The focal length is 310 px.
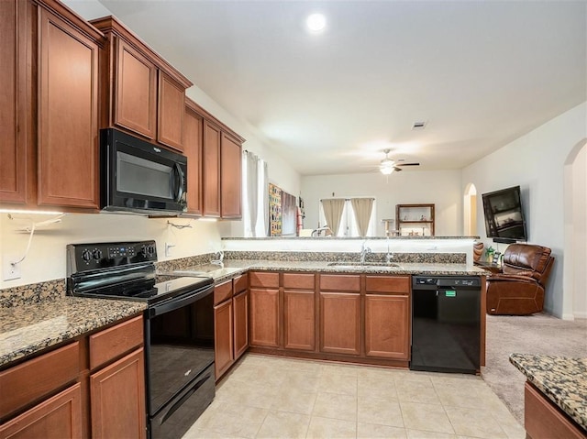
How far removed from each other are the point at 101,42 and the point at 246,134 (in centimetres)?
275

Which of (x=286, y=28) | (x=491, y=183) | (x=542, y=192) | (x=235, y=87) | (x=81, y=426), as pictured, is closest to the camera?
(x=81, y=426)

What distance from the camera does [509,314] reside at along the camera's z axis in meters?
4.33

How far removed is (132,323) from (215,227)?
201 cm

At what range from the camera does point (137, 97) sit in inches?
72.4

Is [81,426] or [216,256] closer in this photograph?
[81,426]

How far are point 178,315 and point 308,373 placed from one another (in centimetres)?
138

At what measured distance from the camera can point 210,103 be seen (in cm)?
340

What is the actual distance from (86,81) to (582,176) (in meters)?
5.68

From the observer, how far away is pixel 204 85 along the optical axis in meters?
3.10

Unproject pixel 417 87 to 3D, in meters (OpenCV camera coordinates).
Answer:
(1.29, -1.37, 3.17)

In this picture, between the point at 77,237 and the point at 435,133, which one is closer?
the point at 77,237

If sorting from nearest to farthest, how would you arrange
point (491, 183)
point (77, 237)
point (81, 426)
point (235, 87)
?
point (81, 426), point (77, 237), point (235, 87), point (491, 183)

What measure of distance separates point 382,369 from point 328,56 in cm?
276

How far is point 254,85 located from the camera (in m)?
3.10

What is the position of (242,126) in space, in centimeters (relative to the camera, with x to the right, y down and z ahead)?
(-70, -129, 421)

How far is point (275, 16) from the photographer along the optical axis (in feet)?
6.85

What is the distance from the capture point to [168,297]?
176cm

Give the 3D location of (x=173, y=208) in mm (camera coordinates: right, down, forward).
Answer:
(-842, -77, 2150)

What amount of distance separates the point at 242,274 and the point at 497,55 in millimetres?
2926

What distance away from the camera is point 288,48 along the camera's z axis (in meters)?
2.45

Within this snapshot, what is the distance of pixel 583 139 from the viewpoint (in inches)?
146

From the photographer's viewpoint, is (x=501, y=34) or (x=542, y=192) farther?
(x=542, y=192)
